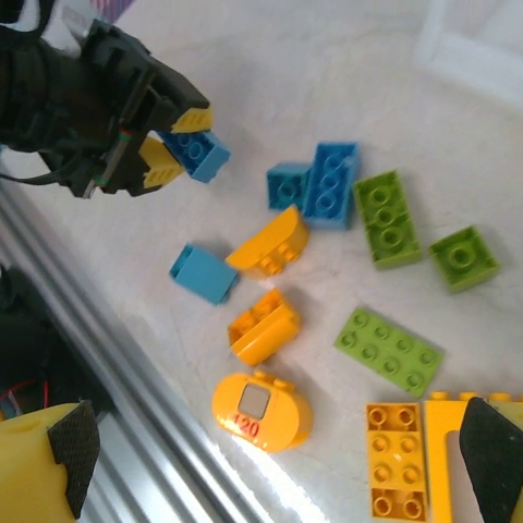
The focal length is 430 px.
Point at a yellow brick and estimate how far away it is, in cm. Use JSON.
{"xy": [399, 459], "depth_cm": 24.4}
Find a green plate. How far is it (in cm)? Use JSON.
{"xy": [388, 349], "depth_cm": 27.5}
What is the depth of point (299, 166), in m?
0.331
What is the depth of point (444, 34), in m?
0.290
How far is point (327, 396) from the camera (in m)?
0.290
